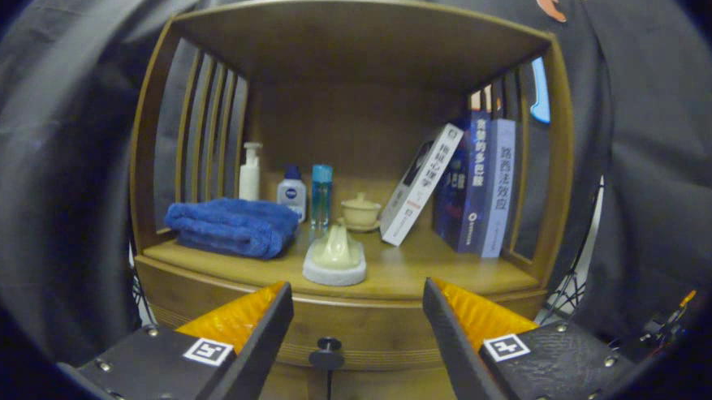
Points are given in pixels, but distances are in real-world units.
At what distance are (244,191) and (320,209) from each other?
168mm

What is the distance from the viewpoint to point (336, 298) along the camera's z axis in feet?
0.874

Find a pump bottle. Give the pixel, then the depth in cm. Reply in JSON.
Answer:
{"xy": [250, 171], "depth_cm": 52.0}

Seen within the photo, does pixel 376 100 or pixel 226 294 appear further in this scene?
pixel 376 100

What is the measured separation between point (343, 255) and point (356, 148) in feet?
1.195

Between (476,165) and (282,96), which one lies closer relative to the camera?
(476,165)

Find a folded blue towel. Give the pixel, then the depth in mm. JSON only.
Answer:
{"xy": [232, 225], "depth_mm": 325}

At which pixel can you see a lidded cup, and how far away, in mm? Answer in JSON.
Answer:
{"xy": [360, 212], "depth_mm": 496}

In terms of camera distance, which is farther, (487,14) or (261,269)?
(487,14)

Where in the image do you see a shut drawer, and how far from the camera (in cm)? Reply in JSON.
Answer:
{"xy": [354, 335], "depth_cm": 26.1}

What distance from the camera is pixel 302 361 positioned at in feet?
0.869

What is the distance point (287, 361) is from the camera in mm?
266

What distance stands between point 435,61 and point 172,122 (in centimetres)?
70.5

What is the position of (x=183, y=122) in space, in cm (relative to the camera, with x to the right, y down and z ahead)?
(-27.2, -13.5, 33.7)

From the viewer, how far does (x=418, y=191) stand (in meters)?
0.431

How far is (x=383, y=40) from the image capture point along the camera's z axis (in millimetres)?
341

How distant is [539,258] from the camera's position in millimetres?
284

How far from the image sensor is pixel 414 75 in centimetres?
48.0

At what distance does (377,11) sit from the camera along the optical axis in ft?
0.837

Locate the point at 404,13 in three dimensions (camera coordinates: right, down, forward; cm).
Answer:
(6.1, -27.1, 25.3)

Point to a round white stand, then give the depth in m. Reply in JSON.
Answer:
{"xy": [334, 278], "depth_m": 0.283}

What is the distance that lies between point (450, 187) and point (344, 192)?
0.245 m
